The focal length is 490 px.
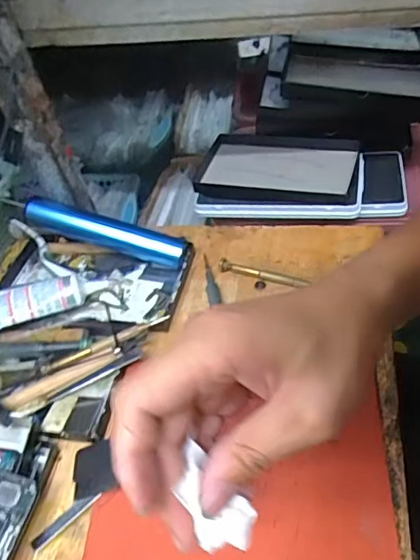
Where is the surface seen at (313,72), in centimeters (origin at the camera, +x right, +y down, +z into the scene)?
(12.2, -24.0, 57.1)

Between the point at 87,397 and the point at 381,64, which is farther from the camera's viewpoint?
the point at 381,64

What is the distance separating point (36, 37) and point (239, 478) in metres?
0.36

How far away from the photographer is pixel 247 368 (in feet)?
0.66

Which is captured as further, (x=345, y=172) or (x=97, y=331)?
(x=345, y=172)

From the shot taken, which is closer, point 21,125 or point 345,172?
point 21,125

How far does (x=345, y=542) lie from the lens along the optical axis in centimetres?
30.3

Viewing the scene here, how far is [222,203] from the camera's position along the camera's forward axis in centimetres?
53.5

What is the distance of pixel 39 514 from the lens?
1.161 ft

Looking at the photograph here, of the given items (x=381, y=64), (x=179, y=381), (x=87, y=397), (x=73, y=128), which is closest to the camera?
(x=179, y=381)

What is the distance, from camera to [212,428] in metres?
0.24

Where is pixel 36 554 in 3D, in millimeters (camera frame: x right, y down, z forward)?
(-115, 184, 336)

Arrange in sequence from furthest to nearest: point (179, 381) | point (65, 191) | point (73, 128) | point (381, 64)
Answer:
1. point (73, 128)
2. point (381, 64)
3. point (65, 191)
4. point (179, 381)

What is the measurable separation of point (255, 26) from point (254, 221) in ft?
0.69

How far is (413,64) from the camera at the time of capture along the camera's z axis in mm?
560

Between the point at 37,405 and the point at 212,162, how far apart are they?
0.32 meters

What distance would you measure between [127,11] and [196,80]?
0.46 metres

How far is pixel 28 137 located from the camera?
439mm

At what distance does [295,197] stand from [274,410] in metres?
0.34

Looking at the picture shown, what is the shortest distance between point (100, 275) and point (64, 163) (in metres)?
0.11

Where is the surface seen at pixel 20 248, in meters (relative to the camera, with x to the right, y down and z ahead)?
(-0.196, -0.032, 0.536)

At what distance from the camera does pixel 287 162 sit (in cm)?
55.5

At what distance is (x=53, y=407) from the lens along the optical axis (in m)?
0.40
